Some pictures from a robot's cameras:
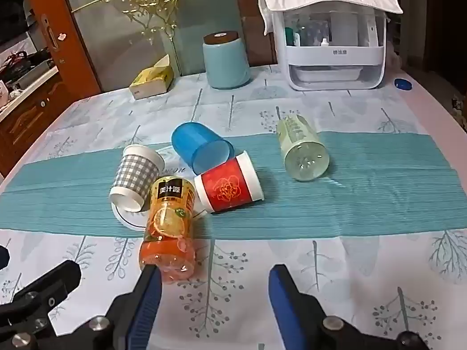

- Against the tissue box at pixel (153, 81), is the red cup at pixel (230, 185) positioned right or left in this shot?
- Right
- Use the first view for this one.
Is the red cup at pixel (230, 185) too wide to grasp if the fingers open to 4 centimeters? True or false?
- True
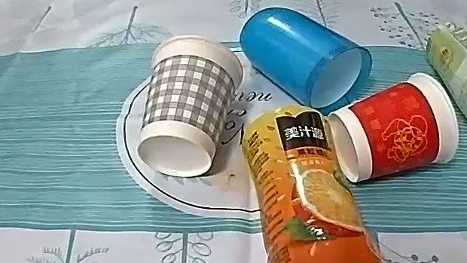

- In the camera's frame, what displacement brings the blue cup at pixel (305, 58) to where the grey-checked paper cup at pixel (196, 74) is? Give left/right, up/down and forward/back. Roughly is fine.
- Left by 8 centimeters, down by 2 centimeters, back by 3 centimeters
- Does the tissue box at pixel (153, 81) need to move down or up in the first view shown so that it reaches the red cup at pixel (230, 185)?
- Down
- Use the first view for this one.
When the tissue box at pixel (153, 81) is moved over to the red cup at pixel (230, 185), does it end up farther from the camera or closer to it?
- Closer
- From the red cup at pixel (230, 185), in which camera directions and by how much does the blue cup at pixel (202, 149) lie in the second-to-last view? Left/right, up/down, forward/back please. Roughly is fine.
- Left by 4 centimeters, up by 6 centimeters, forward by 5 centimeters
